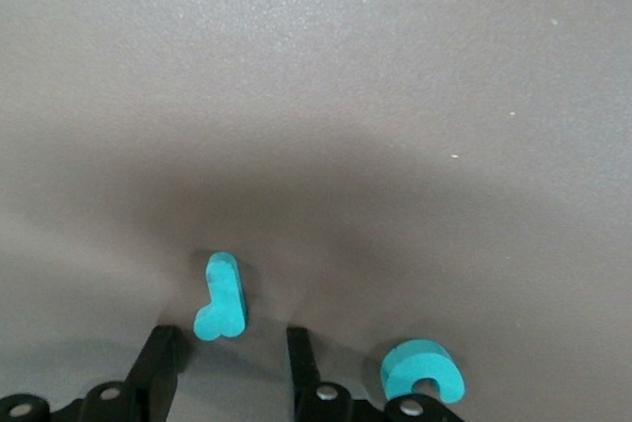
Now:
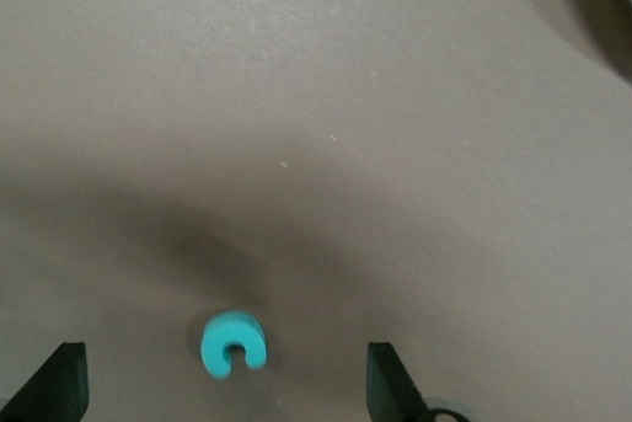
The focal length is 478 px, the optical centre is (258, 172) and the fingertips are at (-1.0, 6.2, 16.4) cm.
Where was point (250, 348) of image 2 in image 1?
[443, 381]
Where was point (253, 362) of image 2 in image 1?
[450, 396]
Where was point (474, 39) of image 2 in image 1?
out of view
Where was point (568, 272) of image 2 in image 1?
out of view
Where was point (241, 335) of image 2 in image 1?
[430, 367]
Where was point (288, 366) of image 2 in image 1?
[488, 398]
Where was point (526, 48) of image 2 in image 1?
out of view
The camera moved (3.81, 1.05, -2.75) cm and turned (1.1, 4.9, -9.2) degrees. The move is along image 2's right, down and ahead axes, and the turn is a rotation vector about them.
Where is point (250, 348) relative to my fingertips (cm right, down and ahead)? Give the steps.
Same point in image 1: (443, 381)
Lens distortion: small
Without the rotation = (443, 381) rotated by (-1.1, -4.9, 9.2) degrees = (364, 410)
Disparity in x = 364 - 250 = 114 px
Pixels from centre = 364 - 258 = 106 px
Depth = (focal length * move right - pixels from centre * move ahead) / disparity = (478 * 3.81 - 106 * (-2.75)) / 114 = (1821.18 - (-291.5)) / 114 = 2112.68 / 114 = 18.5 cm
Right of the camera = (x - centre x) * depth / focal length = (250 - 258) * 18.5 / 478 = -0.3 cm
Down from the camera = (y - centre y) * depth / focal length = (348 - 172) * 18.5 / 478 = 6.8 cm
Offset = (right, down, depth) - fingertips = (-0.3, 6.8, 18.5) - (-1.0, 6.2, 16.4) = (0.7, 0.6, 2.1) cm
Would closing now pinch that exact spot? no
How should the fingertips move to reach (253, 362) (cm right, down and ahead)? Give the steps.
Same point in image 1: (450, 396)
Lens distortion: small
Without the rotation = (450, 396) rotated by (-1.1, -4.9, 9.2) degrees = (368, 425)
Disparity in x = 368 - 253 = 115 px
Pixels from centre = 368 - 258 = 110 px
Depth = (focal length * move right - pixels from centre * move ahead) / disparity = (478 * 3.81 - 110 * (-2.75)) / 115 = (1821.18 - (-302.5)) / 115 = 2123.68 / 115 = 18.5 cm
Right of the camera = (x - centre x) * depth / focal length = (253 - 258) * 18.5 / 478 = -0.2 cm
Down from the camera = (y - centre y) * depth / focal length = (362 - 172) * 18.5 / 478 = 7.4 cm
Offset = (right, down, depth) - fingertips = (-0.2, 7.4, 18.5) - (-1.0, 6.2, 16.4) = (0.8, 1.2, 2.1) cm
Would closing now pinch that exact spot? no
